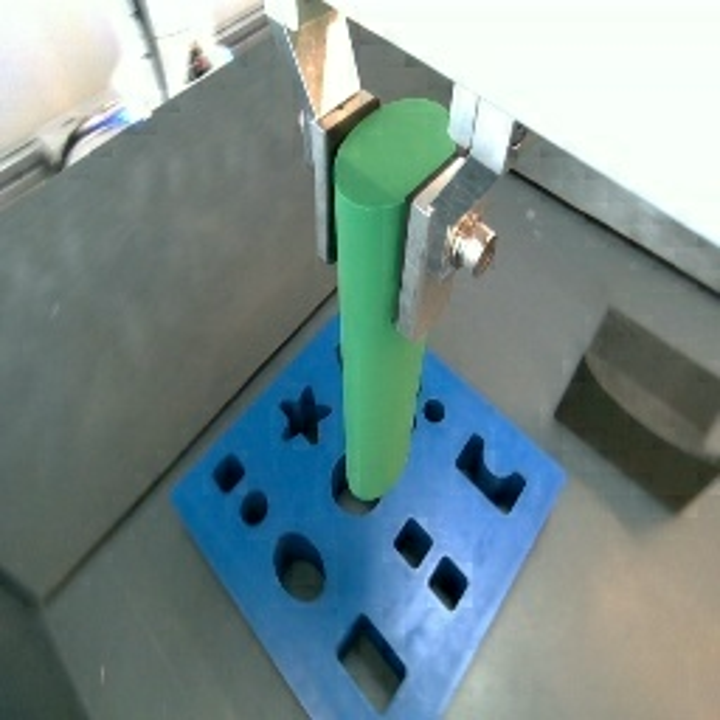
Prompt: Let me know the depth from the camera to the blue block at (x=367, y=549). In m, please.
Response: Roughly 0.330 m.

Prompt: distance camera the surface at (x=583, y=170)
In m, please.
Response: Estimated at 0.569 m.

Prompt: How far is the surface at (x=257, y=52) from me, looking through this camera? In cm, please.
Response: It's 45.5 cm away.

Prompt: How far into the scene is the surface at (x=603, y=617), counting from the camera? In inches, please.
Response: Depth: 13.8 in.

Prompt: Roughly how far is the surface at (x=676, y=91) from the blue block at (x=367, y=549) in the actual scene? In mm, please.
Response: Best guess: 302 mm.

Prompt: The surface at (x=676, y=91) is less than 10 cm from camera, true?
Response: Yep

